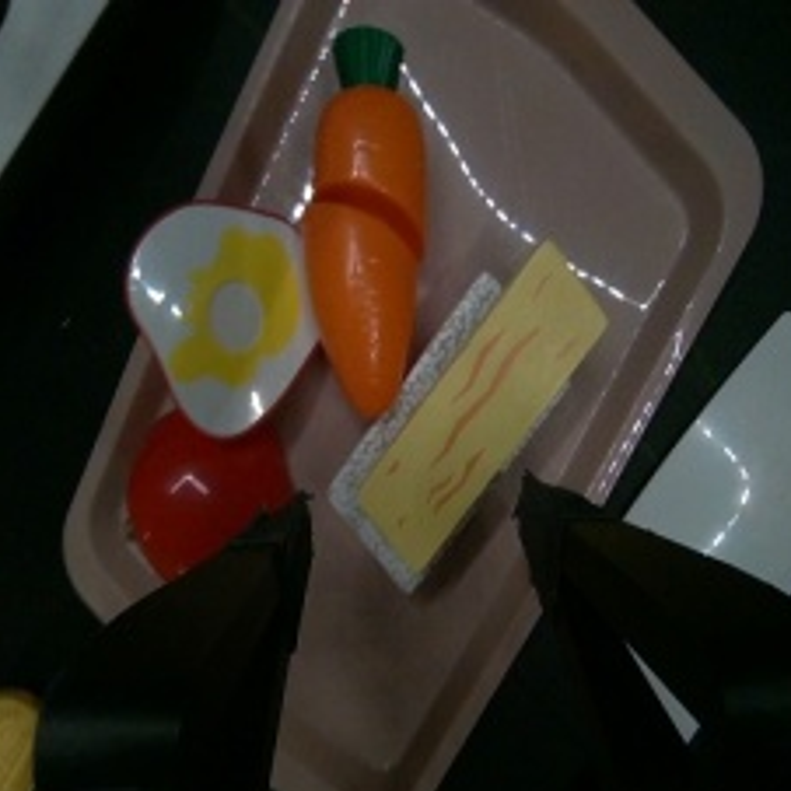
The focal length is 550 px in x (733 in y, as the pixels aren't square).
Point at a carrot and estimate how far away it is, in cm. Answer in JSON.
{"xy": [369, 229], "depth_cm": 14.7}
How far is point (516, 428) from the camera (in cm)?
14.7
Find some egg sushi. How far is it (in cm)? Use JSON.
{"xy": [470, 414], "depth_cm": 14.8}
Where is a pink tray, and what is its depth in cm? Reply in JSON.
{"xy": [694, 176], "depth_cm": 16.8}
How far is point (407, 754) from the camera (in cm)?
19.3
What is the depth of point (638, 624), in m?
0.090
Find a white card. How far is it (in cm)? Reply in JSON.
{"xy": [764, 439], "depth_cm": 17.8}
